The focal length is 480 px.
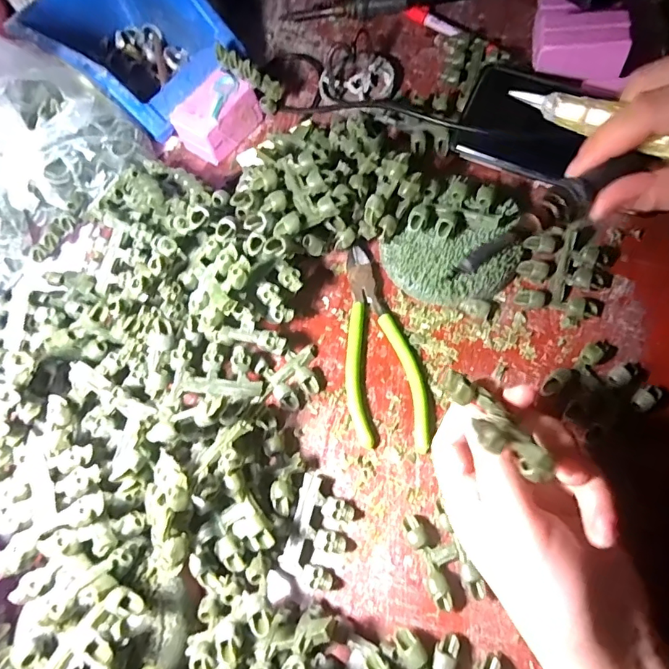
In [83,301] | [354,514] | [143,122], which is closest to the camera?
[354,514]

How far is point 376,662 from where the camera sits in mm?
255

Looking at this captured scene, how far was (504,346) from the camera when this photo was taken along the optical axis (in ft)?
1.09

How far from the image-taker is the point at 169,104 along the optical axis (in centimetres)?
44.0

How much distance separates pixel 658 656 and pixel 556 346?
184mm

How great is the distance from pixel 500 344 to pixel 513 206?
10.7 cm

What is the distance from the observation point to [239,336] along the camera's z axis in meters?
0.33

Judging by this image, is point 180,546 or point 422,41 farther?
point 422,41

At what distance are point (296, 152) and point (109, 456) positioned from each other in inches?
11.27

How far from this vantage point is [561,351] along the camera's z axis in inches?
12.73

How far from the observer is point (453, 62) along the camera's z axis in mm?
434

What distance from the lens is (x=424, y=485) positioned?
1.003 feet

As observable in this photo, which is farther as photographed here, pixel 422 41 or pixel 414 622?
pixel 422 41

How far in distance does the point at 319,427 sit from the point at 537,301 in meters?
0.18

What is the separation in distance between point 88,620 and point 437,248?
1.011 ft

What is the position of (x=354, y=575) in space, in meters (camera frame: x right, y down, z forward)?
(0.013, 0.150, 0.293)

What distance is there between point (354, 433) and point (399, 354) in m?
0.06

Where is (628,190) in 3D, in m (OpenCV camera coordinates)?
(0.148, -0.072, 0.237)

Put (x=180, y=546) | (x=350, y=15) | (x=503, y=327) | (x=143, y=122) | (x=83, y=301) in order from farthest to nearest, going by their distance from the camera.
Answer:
(x=350, y=15)
(x=143, y=122)
(x=83, y=301)
(x=503, y=327)
(x=180, y=546)

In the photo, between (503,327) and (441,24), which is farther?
(441,24)

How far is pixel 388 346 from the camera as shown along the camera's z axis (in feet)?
1.14

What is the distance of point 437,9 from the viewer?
1.548ft

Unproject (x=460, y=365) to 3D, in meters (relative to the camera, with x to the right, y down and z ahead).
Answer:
(0.090, 0.022, 0.334)
